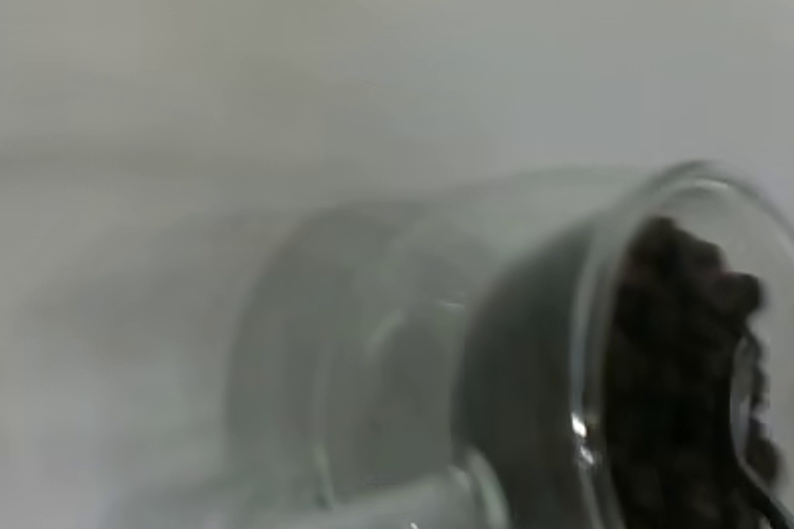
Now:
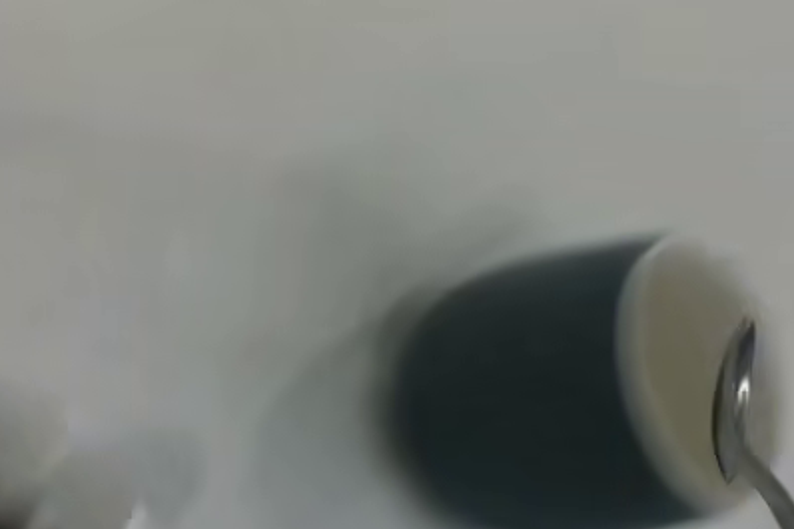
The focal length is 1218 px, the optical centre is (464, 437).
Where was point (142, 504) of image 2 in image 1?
hidden
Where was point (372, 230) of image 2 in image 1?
out of view
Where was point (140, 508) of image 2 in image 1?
hidden
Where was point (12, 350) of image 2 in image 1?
hidden
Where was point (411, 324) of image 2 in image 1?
out of view
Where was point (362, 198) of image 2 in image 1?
out of view
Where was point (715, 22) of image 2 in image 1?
out of view
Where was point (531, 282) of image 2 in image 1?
out of view
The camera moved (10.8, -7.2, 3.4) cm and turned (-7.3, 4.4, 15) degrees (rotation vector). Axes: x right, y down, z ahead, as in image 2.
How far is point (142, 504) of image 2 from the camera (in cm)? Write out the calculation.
Match in image 1: hidden, so can't triangulate
Depth: about 30.3 cm
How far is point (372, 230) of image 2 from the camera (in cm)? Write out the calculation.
Match in image 1: out of view, so can't triangulate
Depth: about 37.9 cm
